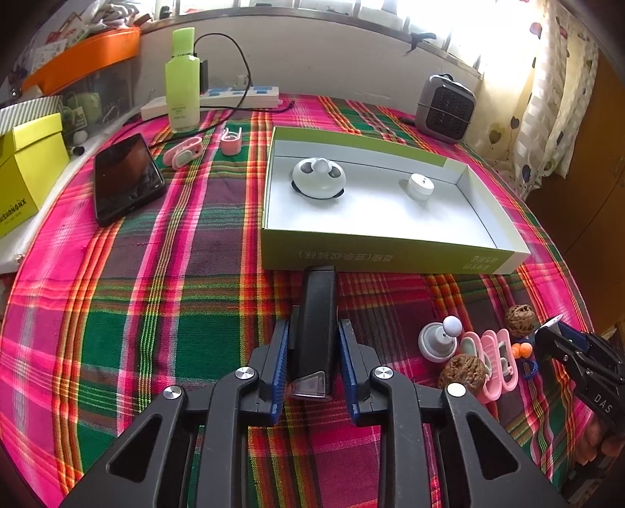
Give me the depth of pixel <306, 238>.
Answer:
128 millimeters.
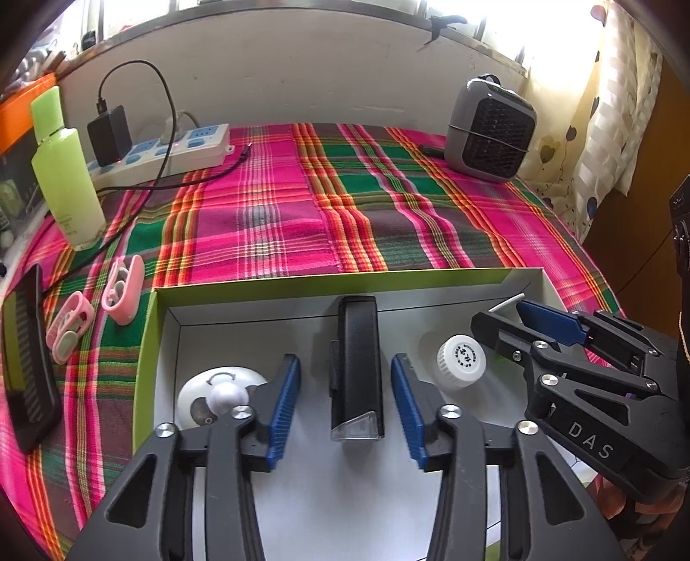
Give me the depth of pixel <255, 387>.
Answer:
103 millimeters.
